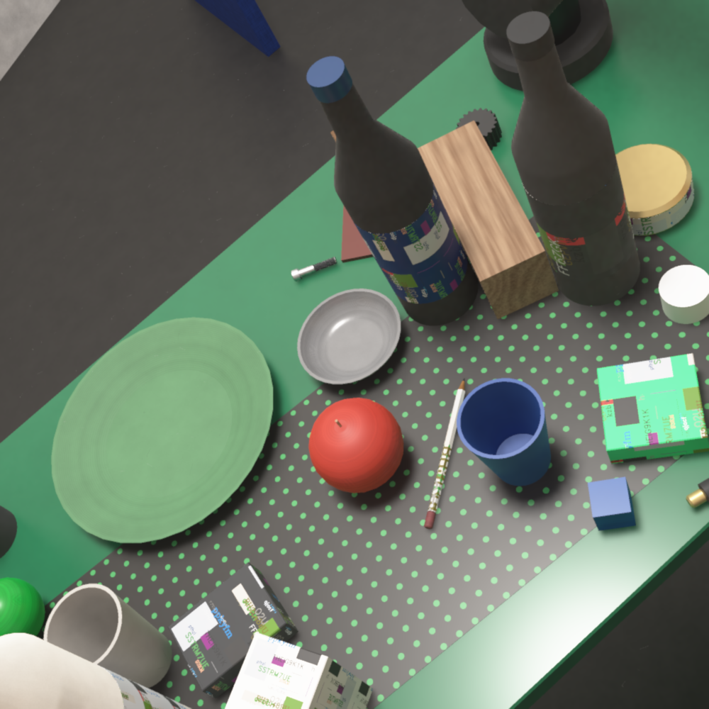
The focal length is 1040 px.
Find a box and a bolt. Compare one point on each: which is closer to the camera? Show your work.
Box: at (229, 628), depth: about 87.3 cm
Bolt: at (312, 269), depth: about 106.4 cm
Compare the depths: 87.3 < 106.4
Answer: box
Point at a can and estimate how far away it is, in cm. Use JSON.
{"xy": [655, 186], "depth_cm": 93.4}
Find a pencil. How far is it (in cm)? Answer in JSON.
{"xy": [444, 458], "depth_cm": 90.4}
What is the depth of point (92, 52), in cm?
298.5
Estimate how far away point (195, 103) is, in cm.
270.7
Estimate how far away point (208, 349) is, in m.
1.05
